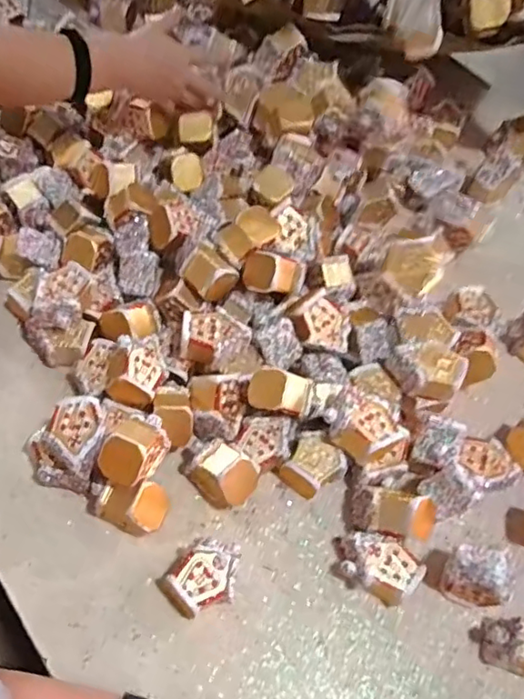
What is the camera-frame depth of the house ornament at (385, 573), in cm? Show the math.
Opposite edges: (335, 541), (417, 586)
Actual size across the line of sight ≈ 10.2 cm
Size in pixels = sqrt((417 - 335)^2 + (586 - 541)^2) = 94 px
Focal length ≈ 580 px
Distance from the camera = focal length * actual size / size in pixels = 580 * 10.2 / 94 = 62.9 cm
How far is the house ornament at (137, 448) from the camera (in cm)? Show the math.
Opposite edges: (148, 422), (111, 485)
Actual size across the line of sight ≈ 7.6 cm
Size in pixels = sqrt((148 - 111)^2 + (485 - 422)^2) = 73 px
Distance from the camera = focal length * actual size / size in pixels = 580 * 7.6 / 73 = 60.4 cm
